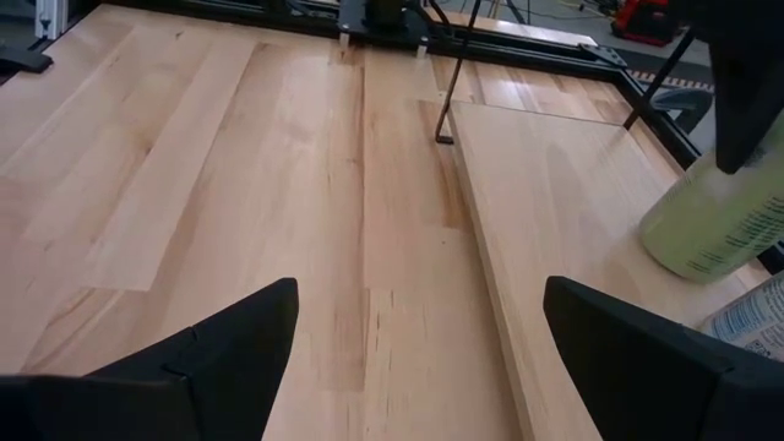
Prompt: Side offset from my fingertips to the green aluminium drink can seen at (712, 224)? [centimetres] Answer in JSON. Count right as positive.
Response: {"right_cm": 19.3}

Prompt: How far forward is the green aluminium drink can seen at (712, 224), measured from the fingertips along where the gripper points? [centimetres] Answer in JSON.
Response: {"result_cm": 13.7}

